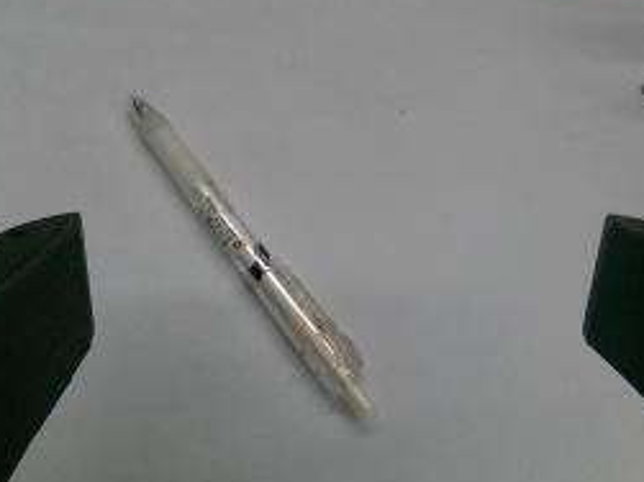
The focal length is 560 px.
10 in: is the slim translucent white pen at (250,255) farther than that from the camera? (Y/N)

N

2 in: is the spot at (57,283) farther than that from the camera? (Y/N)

Y

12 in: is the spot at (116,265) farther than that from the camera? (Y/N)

N

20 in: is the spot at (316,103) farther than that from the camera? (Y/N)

N

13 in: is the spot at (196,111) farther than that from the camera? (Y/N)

N

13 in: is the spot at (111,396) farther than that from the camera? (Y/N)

N

